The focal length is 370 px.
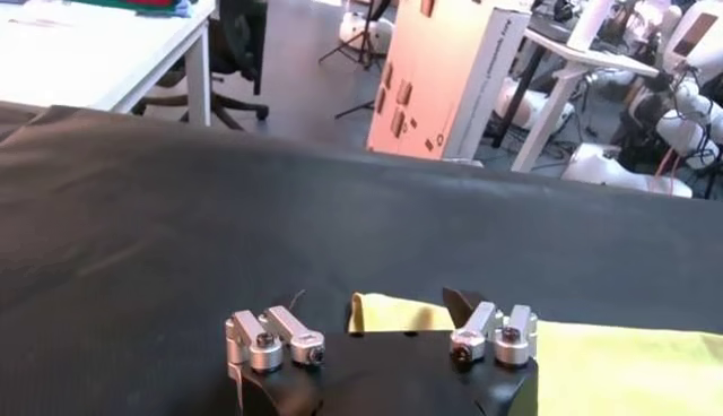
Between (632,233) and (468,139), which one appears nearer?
(632,233)

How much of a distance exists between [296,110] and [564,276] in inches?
85.93

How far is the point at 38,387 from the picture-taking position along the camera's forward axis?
0.536 feet

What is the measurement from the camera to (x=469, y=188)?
36.9 centimetres

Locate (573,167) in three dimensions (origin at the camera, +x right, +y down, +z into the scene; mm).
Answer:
(1128, -220, 1968)

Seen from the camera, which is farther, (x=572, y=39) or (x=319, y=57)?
(x=319, y=57)

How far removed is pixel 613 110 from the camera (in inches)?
149.77

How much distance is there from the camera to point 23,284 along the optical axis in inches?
7.75

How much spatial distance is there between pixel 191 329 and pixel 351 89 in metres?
2.756

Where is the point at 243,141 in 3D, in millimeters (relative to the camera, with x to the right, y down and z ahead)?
(-111, -63, 346)

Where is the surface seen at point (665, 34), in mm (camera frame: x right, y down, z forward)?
(1428, -818, 1728)

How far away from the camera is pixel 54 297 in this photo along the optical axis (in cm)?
19.5

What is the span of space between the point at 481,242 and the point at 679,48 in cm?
197.9

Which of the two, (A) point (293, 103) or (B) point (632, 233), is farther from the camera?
(A) point (293, 103)

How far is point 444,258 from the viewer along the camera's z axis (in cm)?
28.5

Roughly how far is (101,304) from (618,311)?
1.145 feet

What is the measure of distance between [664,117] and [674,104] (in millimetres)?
460

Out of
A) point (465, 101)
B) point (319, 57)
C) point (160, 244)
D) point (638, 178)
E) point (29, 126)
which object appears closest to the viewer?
point (160, 244)

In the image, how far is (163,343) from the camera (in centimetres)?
19.0

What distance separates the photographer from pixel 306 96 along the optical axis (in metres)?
2.505

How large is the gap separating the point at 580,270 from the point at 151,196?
343 mm

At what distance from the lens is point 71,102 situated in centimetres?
34.8

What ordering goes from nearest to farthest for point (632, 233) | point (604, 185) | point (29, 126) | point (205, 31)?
1. point (29, 126)
2. point (632, 233)
3. point (604, 185)
4. point (205, 31)
